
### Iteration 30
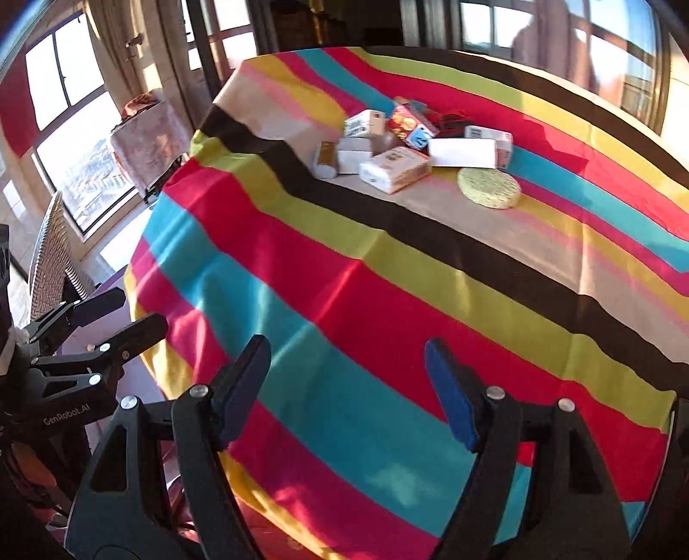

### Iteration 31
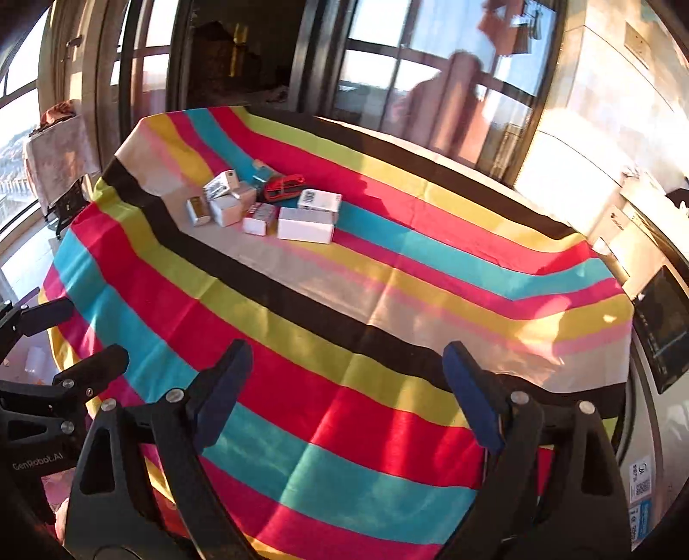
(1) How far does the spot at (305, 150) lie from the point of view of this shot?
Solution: 49.0 centimeters
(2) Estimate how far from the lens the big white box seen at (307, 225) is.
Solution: 38.4 centimeters
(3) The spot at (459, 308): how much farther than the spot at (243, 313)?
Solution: 8.0 centimeters
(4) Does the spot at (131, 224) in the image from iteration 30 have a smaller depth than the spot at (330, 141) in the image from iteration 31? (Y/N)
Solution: N
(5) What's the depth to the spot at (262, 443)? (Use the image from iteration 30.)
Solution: 13.3 centimeters
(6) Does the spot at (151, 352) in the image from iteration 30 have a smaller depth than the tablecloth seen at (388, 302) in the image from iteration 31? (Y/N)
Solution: Y
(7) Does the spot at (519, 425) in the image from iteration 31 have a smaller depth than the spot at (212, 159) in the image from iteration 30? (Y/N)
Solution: Y
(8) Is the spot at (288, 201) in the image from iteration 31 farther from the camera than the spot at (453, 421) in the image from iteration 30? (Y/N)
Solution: Y
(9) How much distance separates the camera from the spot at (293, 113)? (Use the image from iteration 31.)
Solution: 49.5 centimeters
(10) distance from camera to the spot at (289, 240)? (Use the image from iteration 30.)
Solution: 24.7 centimeters
